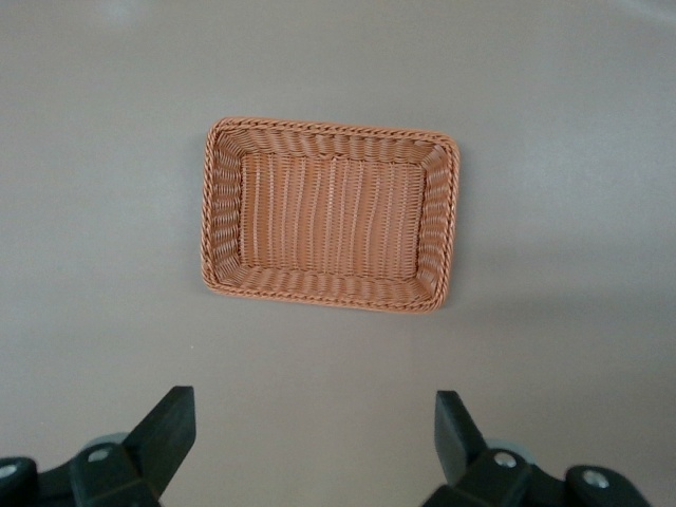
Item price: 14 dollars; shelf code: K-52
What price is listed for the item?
14 dollars
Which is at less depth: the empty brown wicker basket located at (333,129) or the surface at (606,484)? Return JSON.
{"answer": "surface at (606,484)"}
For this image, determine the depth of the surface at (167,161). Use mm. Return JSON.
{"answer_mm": 624}
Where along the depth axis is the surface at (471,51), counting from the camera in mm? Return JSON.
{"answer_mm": 584}
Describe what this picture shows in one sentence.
An empty, rectangular, orange-brown woven basket sits on a smooth grey surface, with two black gripper fingers reaching in from the bottom edge.
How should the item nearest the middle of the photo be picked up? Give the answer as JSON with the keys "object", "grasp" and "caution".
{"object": "woven basket", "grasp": "pinch the braided rim on one side", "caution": "grip gently so the weave isn't crushed, and keep it level"}
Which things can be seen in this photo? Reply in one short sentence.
An empty woven basket and two black gripper fingers are in view on a plain grey surface.
